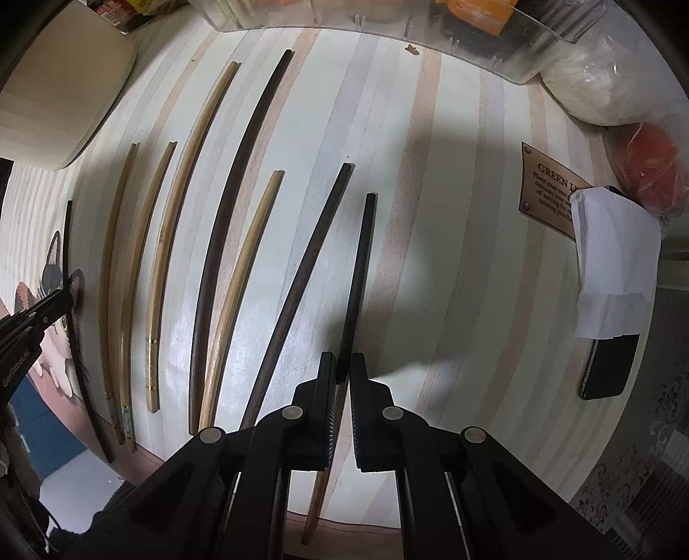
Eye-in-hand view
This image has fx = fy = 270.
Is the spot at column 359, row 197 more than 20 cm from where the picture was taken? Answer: no
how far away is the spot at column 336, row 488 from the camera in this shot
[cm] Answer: around 13.0 cm
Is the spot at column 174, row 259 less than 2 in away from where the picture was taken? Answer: no
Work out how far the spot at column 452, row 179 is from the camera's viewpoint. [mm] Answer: around 110 mm
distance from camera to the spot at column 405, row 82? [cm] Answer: around 10.6 cm
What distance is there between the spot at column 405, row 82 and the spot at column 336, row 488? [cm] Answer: around 23.4 cm
